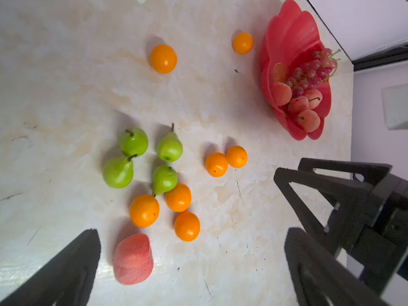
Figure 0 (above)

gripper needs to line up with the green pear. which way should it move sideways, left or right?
left
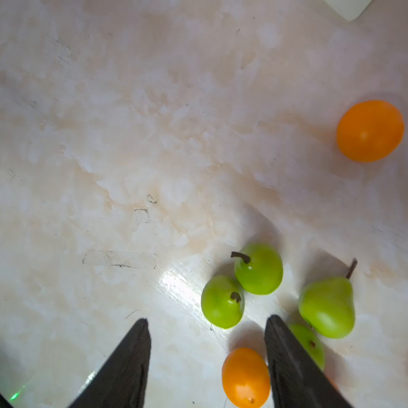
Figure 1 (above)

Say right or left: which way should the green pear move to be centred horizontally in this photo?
left
